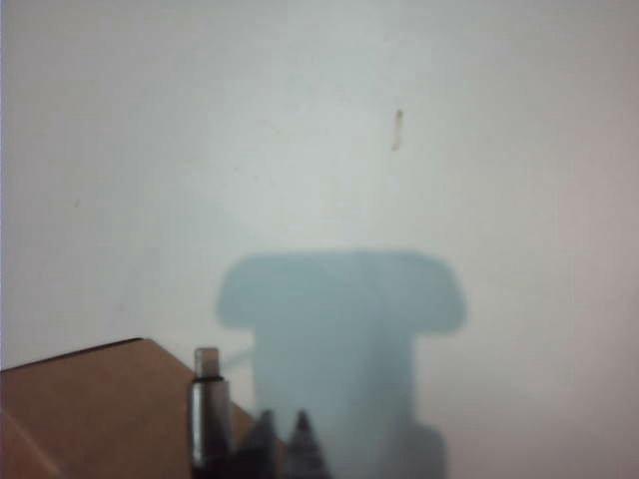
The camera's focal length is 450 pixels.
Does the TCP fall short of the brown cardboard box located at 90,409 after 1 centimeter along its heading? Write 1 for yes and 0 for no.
1
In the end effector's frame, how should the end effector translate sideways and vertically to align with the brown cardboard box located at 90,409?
Shift 5.8 centimeters left and 2.5 centimeters down.
